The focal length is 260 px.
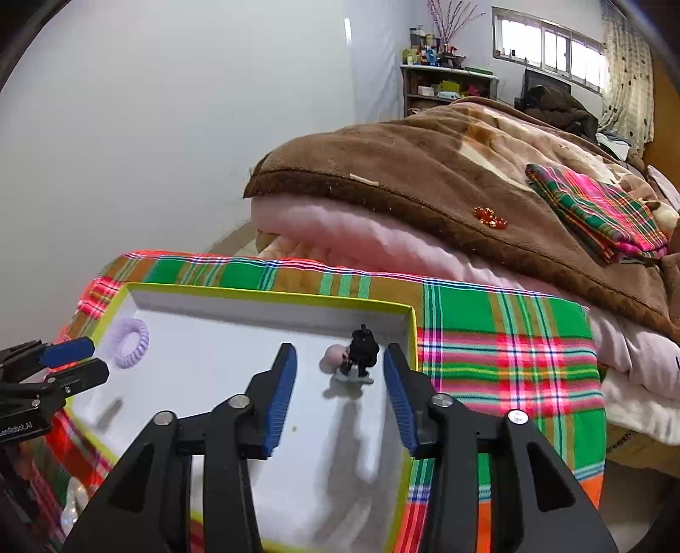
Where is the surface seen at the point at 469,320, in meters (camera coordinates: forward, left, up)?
(0.177, -0.099, -0.026)

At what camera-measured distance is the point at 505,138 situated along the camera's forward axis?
490mm

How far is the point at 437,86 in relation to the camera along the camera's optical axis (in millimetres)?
1516

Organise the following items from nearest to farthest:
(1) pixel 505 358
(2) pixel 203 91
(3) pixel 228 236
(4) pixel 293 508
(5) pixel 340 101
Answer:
(4) pixel 293 508 < (1) pixel 505 358 < (2) pixel 203 91 < (3) pixel 228 236 < (5) pixel 340 101

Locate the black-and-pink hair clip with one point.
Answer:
(355, 355)

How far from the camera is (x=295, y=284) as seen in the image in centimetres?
22.0

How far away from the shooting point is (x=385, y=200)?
29.5 cm

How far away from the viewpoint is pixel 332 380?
0.527 ft

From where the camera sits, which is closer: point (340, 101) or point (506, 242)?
point (506, 242)

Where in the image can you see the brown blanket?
(417,169)

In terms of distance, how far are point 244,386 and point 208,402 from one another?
0.031 m

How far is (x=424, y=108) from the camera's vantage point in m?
1.670

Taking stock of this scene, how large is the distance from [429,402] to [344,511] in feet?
0.307

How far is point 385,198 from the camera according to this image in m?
0.295

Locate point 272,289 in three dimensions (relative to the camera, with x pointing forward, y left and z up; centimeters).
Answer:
(22.0, 5.6, -0.3)

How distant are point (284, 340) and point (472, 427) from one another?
0.477 ft

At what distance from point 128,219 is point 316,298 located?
87.7 cm

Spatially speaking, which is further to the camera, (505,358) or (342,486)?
(505,358)

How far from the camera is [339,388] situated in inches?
6.15
